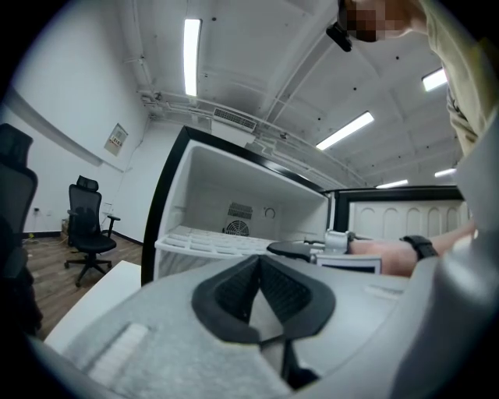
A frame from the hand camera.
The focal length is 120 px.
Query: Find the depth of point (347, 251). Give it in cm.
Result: 11.6 cm
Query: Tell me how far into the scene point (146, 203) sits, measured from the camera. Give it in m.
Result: 2.111 m
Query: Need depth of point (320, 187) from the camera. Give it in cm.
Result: 31.8 cm
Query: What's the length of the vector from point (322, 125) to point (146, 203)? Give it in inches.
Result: 176.3 in
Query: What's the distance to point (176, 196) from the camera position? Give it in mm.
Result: 178 mm
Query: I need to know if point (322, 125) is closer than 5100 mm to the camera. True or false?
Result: true
